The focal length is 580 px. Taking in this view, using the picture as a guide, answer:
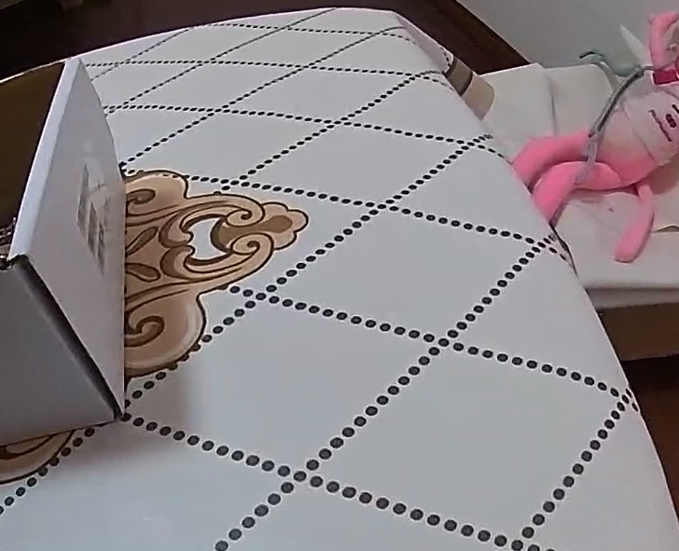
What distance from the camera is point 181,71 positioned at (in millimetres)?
324

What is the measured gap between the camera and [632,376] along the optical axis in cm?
67.9

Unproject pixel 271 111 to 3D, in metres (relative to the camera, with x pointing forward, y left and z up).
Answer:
(0.279, 0.031, 0.083)

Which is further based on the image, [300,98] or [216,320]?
[300,98]

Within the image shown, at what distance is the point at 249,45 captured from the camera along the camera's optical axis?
0.341m

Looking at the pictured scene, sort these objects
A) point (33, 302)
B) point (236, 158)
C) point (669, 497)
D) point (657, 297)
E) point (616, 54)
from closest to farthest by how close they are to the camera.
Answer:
1. point (33, 302)
2. point (669, 497)
3. point (236, 158)
4. point (657, 297)
5. point (616, 54)

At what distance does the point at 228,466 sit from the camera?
5.94 inches

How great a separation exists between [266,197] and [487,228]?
8.7 centimetres

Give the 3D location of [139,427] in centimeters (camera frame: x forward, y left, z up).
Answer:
(16.0, 6.0, -4.4)

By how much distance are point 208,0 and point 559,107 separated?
4.409 feet

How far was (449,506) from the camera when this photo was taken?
142 mm

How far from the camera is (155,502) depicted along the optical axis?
14.3 centimetres

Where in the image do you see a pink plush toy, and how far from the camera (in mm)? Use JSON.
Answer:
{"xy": [649, 139], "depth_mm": 612}

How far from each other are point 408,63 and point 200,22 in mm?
1437

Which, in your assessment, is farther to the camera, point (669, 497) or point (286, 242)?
point (286, 242)

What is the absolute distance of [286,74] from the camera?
0.309 metres

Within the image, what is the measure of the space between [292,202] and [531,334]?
104 millimetres

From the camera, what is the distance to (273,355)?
17.7 cm
